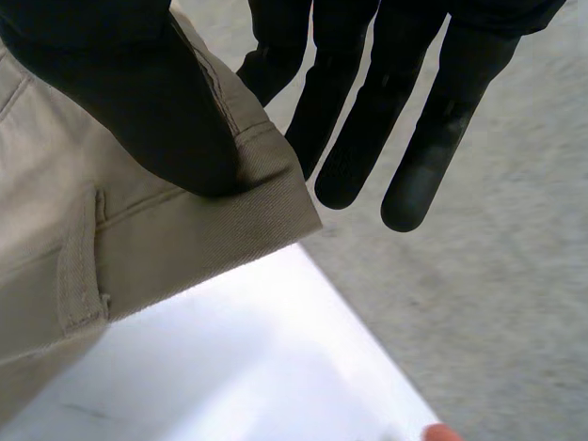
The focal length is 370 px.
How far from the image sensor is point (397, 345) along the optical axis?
0.711 m

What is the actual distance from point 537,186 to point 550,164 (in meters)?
0.035

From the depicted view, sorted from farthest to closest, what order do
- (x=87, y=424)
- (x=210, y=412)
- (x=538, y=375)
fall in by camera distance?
(x=538, y=375) > (x=210, y=412) > (x=87, y=424)

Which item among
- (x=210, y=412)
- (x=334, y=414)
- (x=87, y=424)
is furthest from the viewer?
(x=334, y=414)

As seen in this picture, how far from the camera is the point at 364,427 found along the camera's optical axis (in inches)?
20.26

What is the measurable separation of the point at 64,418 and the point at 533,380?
67.1 centimetres

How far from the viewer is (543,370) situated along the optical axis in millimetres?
601

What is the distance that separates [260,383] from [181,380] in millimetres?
105

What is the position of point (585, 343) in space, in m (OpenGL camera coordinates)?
(0.440, -0.186, -0.561)

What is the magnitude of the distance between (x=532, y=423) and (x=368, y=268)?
373 mm

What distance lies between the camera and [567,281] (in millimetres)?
552

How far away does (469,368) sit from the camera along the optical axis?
658 millimetres

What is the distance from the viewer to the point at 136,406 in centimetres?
29.7

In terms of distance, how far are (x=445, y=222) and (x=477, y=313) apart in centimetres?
16.6

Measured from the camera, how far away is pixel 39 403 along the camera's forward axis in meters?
0.248

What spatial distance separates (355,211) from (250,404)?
15.97 inches

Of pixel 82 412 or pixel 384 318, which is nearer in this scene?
pixel 82 412

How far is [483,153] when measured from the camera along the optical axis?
564 mm

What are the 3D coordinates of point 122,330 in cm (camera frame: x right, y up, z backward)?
(-15.6, -10.0, -33.4)

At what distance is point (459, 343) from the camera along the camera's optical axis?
0.655m

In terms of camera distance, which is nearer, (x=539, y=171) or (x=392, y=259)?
(x=539, y=171)

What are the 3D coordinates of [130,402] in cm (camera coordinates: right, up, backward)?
(-13.2, -14.7, -29.5)
